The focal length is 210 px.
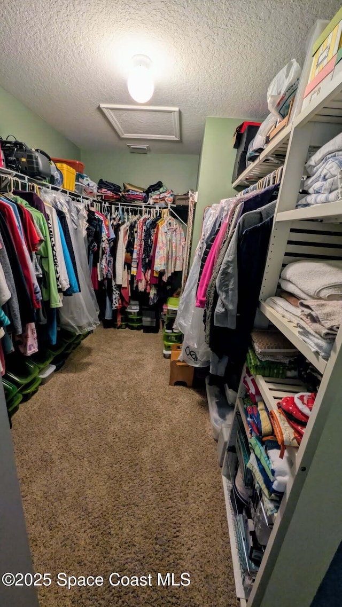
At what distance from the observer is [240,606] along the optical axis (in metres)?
0.82

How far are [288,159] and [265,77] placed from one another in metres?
1.16

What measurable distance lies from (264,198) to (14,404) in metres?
2.12

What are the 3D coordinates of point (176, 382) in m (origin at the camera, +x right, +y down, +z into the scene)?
(0.05, 0.75, 2.01)

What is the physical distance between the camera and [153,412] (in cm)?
169

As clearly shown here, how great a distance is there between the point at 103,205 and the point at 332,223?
107 inches

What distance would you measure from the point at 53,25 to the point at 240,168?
1395 mm

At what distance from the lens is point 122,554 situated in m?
0.94

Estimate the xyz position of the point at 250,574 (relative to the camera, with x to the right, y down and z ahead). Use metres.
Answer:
(0.30, 1.03, 0.81)

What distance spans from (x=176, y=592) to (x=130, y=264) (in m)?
2.65

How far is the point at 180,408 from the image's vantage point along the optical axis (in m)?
1.75

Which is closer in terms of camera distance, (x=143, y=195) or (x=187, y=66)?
(x=187, y=66)

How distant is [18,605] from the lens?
62 cm

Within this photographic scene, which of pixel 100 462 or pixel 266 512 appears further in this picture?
pixel 100 462

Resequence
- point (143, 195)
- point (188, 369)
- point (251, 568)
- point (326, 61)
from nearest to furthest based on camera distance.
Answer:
point (326, 61), point (251, 568), point (188, 369), point (143, 195)

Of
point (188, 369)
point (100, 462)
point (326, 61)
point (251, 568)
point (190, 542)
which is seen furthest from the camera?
point (188, 369)

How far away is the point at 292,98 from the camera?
0.90m

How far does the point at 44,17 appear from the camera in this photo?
113 centimetres

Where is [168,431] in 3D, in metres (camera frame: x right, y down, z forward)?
(-0.02, 0.93, 1.53)

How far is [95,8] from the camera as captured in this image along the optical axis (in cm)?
106

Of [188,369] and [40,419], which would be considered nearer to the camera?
[40,419]

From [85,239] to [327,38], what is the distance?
222 cm

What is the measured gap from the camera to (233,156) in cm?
195
